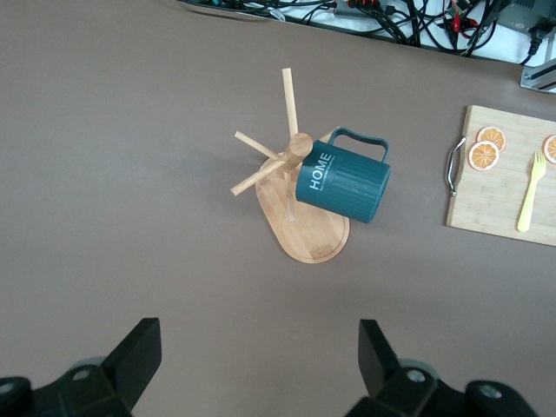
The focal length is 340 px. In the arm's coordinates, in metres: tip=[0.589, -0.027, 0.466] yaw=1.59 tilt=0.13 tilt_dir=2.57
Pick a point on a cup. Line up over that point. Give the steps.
Cup: at (342, 182)
Spot straight below the gripper: (258, 250)
Offset right in the picture: about 0.099 m
Offset up in the picture: about 0.100 m
Picture right, in the arm's axes = (cos(yaw), sin(yaw)) = (cos(1.59), sin(1.59)) = (-0.019, 1.000)
Picture up, in the arm's axes = (-sin(yaw), cos(yaw)) = (-1.000, -0.019)
Move = offset right * picture right + offset up * picture up = 0.099 * (-0.019, 1.000) + 0.100 * (-1.000, -0.019) = (-0.102, 0.097) m
Target = tip + move = (0.589, -0.027) + (-0.102, 0.097) = (0.487, 0.070) m
Length of the move = sqrt((-0.102)^2 + 0.097^2) = 0.141 m
Already lined up (within 0.02 m)? 0.141 >= 0.02, so no
